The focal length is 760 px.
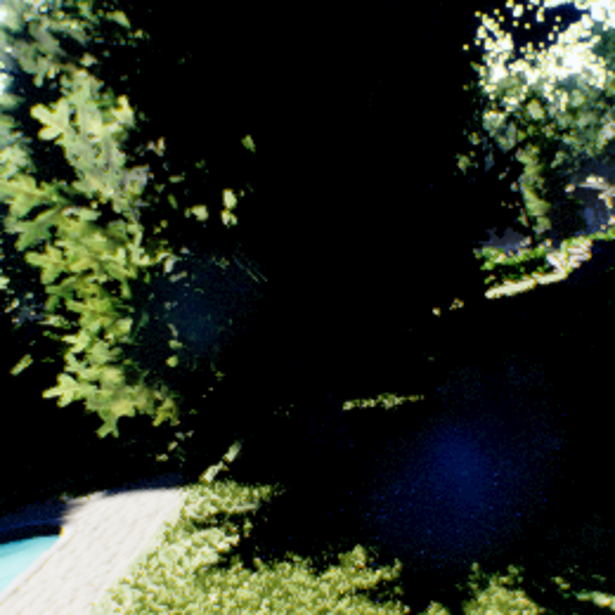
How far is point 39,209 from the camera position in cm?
2603

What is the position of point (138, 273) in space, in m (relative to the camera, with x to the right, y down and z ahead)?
(-2.93, -0.52, 13.23)

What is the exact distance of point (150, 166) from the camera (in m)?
14.5

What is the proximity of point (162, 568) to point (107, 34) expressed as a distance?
1141 cm

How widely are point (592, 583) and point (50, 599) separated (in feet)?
31.5

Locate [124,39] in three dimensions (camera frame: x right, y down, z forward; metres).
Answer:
(-3.75, -5.38, 16.17)

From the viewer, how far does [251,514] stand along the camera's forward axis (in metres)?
15.6

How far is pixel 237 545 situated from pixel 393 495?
10.4 feet

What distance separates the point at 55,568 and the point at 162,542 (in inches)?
92.6

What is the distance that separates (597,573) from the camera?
9.26 metres

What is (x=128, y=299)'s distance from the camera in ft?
42.5

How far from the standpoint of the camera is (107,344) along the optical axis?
55.7ft

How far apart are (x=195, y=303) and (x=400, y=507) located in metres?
5.40

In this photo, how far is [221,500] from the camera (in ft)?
56.0

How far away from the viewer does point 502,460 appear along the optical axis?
1494 cm

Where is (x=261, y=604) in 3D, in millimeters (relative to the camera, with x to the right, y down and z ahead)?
(-691, 4460, 10874)

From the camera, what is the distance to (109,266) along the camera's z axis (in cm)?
1265
